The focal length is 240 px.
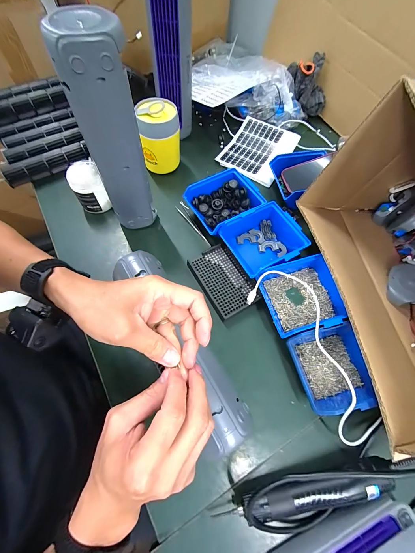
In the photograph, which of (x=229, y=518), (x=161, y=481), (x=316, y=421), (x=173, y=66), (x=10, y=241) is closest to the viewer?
(x=161, y=481)

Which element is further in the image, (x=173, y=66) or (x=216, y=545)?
(x=173, y=66)

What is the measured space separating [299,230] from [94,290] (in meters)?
0.374

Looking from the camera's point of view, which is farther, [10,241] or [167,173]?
[167,173]

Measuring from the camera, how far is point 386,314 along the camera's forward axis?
401mm

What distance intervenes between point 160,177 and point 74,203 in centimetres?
21.3

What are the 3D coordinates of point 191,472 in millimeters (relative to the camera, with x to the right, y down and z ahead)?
(-15, 171, 211)

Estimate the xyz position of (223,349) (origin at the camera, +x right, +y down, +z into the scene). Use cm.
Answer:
(2.7, 12.4, 41.0)

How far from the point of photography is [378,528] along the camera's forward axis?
1.021 feet

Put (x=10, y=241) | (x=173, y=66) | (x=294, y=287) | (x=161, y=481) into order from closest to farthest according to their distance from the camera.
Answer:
(x=161, y=481) < (x=10, y=241) < (x=294, y=287) < (x=173, y=66)

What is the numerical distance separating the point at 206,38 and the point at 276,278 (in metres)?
0.865

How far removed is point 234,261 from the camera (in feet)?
1.553

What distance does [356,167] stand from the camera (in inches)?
16.16

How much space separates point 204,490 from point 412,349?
1.241 feet

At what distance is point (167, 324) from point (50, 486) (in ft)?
0.855

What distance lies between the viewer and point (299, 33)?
756 millimetres

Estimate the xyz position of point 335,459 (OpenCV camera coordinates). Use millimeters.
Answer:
(178, 256, 344)

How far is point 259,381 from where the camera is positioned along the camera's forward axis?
398mm

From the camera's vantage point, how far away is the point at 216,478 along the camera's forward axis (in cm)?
34.0

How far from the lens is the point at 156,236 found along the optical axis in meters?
0.525

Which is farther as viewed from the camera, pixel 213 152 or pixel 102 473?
pixel 213 152

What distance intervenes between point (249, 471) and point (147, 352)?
261 millimetres

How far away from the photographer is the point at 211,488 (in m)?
0.335
